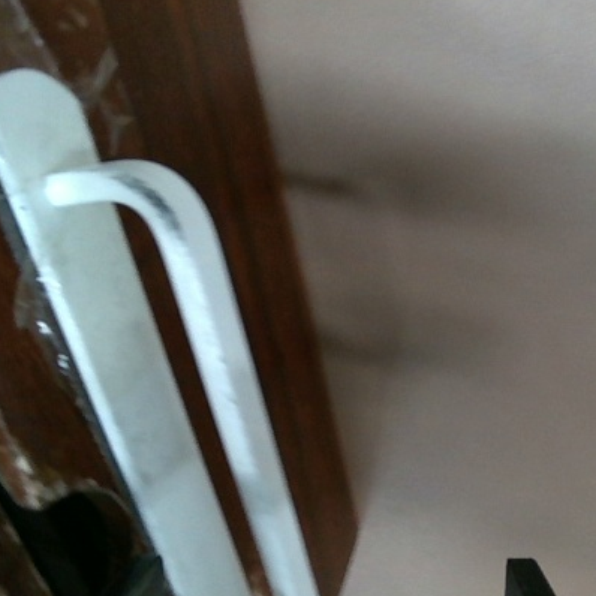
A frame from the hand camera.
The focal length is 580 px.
the white bar handle located at x=213, y=390 fingertip range - 2.1 inches.
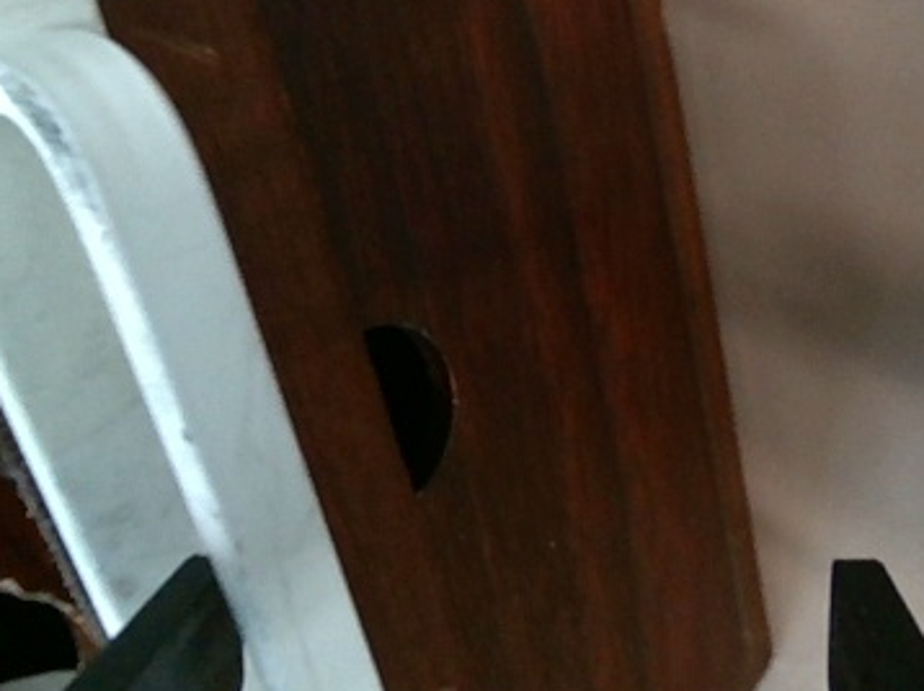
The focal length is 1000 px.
the white bar handle located at x=109, y=372 fingertip range - 2.7 inches.
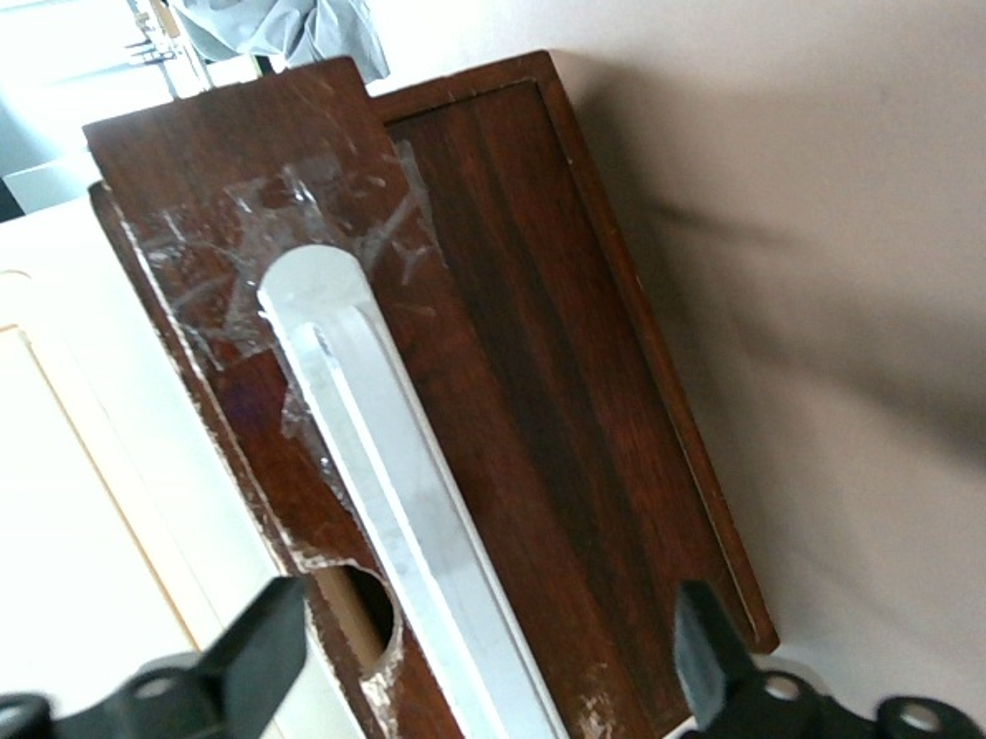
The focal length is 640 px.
the white bar handle located at x=389, y=493 fingertip range - 2.3 inches.
